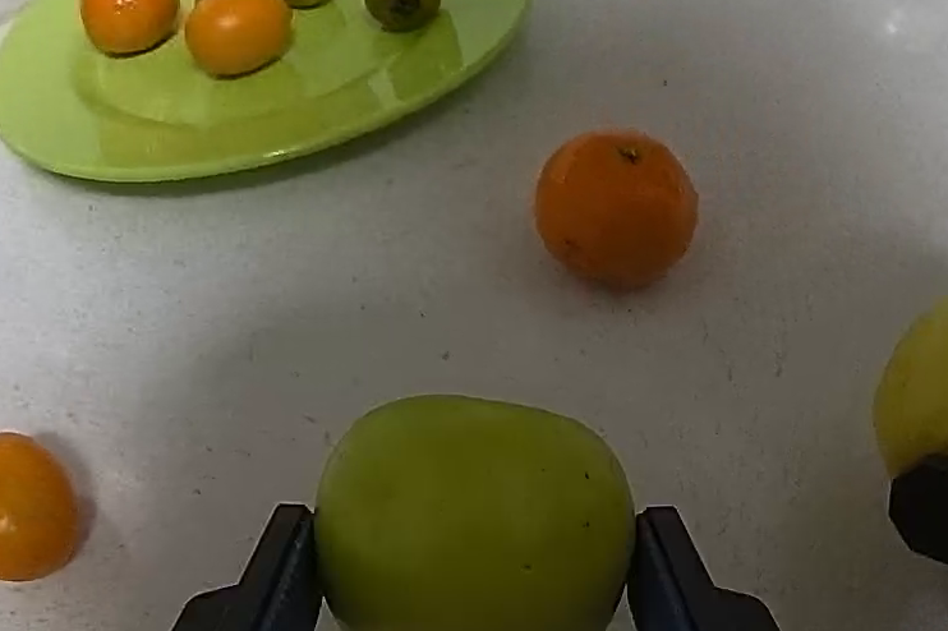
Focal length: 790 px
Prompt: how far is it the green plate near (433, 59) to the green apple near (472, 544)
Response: Roughly 198 millimetres.

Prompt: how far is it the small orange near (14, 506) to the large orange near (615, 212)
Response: Roughly 155 millimetres.

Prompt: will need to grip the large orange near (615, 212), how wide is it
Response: 42 millimetres

